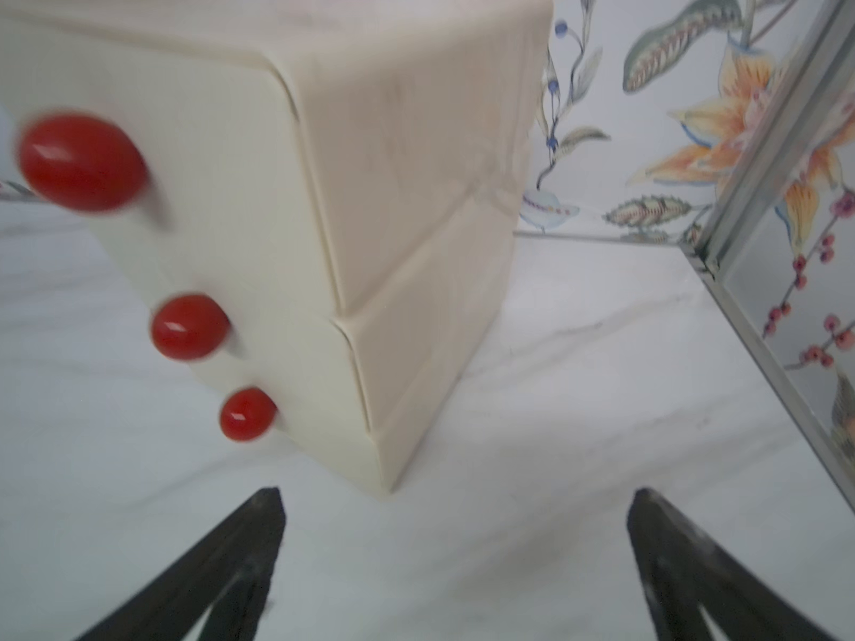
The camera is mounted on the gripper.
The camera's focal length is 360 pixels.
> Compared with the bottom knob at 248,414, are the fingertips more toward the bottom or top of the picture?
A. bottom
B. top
A
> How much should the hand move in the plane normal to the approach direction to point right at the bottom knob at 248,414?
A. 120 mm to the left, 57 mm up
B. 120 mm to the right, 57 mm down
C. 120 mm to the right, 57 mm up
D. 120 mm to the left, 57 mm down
D
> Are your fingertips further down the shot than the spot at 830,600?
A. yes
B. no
B
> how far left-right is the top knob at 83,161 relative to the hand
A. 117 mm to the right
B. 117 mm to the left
B
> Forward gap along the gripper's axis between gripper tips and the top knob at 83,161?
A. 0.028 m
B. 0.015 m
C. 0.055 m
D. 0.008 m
C
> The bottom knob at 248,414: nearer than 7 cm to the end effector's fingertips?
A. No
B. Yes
A
